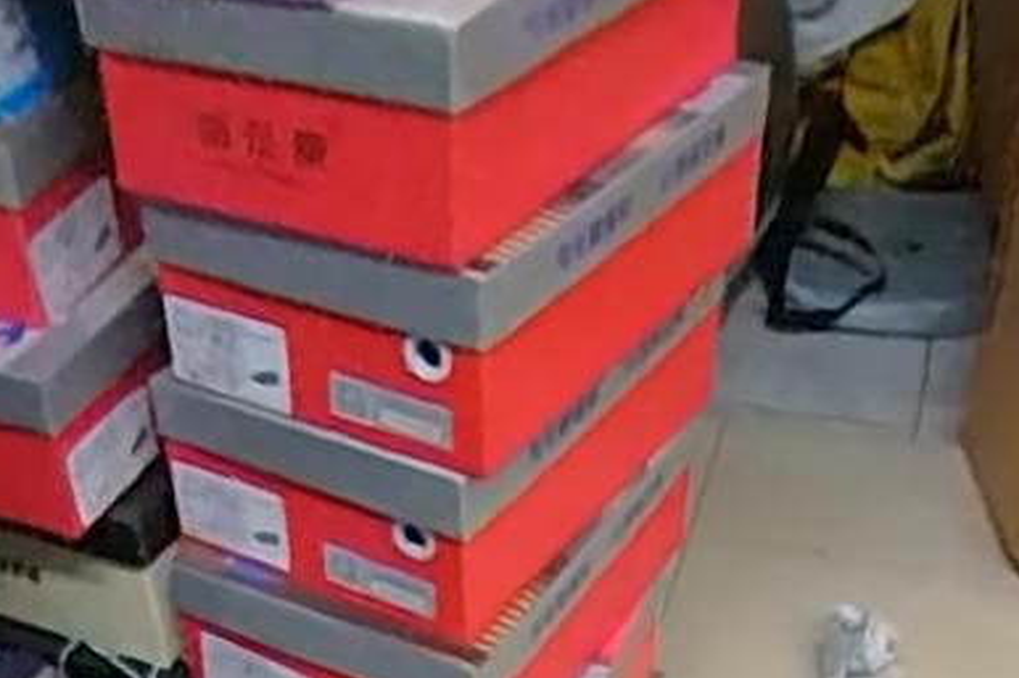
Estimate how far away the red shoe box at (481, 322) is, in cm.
83.9
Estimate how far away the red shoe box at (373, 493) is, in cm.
92.0
